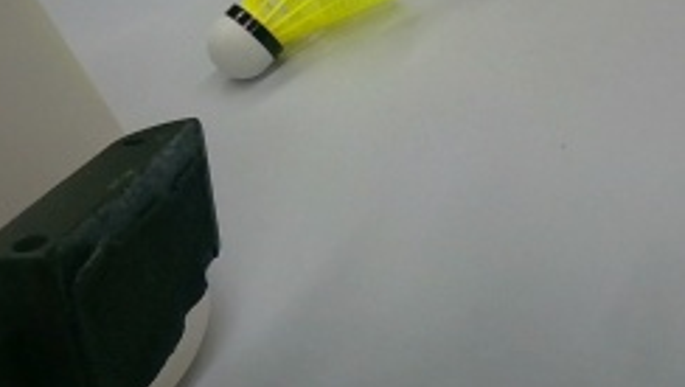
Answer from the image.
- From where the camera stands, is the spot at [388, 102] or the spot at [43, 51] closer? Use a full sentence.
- Measured from the camera, the closer of the spot at [388, 102] and the spot at [43, 51] is the spot at [43, 51].
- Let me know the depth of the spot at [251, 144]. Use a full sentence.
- Measured from the camera, the spot at [251, 144] is 0.23 meters away.
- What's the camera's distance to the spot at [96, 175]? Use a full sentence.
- Relative to the camera, the spot at [96, 175] sits at a depth of 0.08 meters.
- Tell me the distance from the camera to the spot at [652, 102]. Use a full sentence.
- From the viewpoint of this photo, the spot at [652, 102] is 0.19 meters away.
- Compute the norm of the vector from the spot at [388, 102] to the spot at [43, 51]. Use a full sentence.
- The estimated distance from the spot at [43, 51] to the spot at [388, 102] is 0.12 meters.
